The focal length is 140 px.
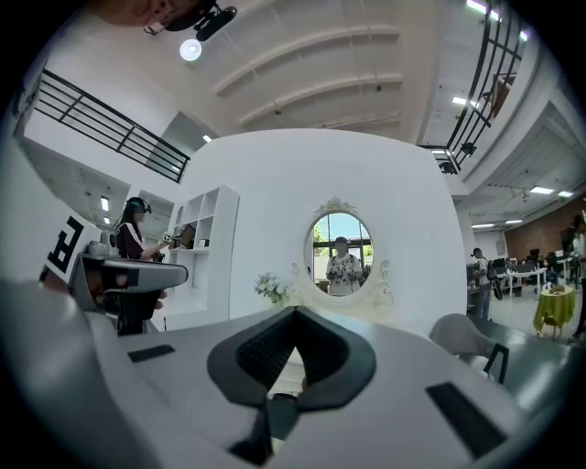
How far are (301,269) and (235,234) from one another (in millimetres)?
739

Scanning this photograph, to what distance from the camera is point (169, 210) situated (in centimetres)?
240.2

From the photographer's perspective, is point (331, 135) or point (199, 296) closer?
point (331, 135)

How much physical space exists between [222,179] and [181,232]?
810mm

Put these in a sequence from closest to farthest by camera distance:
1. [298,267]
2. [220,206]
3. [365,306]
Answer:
[365,306] → [298,267] → [220,206]

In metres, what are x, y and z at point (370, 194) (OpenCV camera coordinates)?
(0.499, -0.284, 0.824)

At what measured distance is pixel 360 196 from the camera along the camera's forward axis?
84.8 centimetres

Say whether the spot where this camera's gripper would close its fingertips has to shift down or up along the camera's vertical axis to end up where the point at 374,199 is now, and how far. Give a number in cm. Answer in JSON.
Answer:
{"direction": "up", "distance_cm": 30.3}

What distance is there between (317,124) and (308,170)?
4.326 metres

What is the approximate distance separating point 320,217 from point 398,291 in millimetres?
671

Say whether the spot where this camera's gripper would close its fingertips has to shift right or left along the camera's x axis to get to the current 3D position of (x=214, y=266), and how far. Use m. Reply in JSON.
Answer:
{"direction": "left", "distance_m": 0.675}

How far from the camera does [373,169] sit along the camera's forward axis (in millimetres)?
852

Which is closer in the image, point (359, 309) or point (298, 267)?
point (359, 309)

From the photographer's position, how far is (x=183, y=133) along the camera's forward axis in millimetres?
2907

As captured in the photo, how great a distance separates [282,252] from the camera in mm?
994

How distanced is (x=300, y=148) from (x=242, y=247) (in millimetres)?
1054

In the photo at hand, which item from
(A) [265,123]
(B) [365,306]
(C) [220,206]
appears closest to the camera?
(B) [365,306]

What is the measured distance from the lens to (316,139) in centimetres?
111.2

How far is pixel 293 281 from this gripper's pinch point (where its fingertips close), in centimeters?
83.7

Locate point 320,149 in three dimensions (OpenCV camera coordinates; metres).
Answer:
(0.226, -0.756, 1.060)

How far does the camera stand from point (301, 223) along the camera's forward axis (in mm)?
976

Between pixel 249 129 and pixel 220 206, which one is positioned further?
pixel 249 129

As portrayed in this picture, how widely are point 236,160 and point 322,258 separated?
1588mm

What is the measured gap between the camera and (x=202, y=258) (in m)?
1.380

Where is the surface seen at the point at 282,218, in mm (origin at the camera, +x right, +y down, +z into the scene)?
(-93, -149, 1057)

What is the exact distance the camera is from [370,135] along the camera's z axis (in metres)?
0.923

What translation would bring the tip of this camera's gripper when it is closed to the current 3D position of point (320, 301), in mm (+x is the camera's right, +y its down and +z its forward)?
(164, 343, 699)
